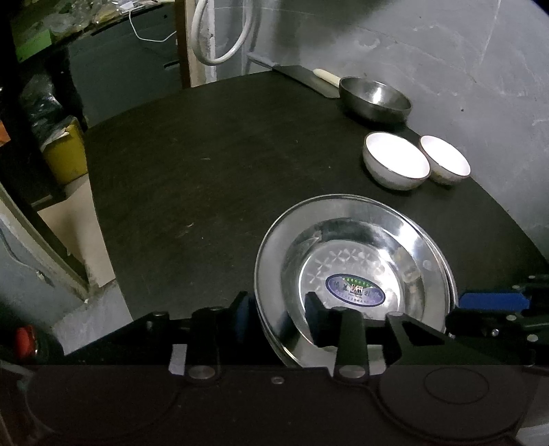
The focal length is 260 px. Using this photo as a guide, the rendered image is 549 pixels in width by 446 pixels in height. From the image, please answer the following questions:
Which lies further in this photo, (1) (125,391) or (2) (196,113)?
(2) (196,113)

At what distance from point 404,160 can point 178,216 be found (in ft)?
0.861

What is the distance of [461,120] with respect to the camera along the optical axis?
297 mm

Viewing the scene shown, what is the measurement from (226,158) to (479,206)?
0.359 m

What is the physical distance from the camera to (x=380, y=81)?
380 millimetres

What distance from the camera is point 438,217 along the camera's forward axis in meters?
0.263

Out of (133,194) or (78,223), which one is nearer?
(133,194)

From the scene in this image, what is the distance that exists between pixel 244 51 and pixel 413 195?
64.1 centimetres

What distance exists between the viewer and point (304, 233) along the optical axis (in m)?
0.200

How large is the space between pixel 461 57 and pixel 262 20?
1.633ft

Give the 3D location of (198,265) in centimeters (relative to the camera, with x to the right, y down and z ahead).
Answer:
(-6.6, 2.4, 20.8)

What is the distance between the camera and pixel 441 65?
27.0cm

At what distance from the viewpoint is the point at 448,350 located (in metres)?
0.060

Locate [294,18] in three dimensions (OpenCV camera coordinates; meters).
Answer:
(0.041, -0.489, 0.421)

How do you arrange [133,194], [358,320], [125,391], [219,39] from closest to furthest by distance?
[125,391]
[358,320]
[133,194]
[219,39]

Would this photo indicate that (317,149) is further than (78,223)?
No

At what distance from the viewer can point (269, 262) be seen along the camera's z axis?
17.9 centimetres

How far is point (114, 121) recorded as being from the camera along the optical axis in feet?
1.108

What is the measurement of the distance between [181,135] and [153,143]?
4.0 cm

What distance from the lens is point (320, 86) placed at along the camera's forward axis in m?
0.435

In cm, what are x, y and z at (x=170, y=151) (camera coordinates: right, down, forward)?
(-13.5, -10.7, 29.2)

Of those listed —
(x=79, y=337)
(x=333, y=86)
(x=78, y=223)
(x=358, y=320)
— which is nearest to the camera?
(x=358, y=320)

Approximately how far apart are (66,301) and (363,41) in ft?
4.223
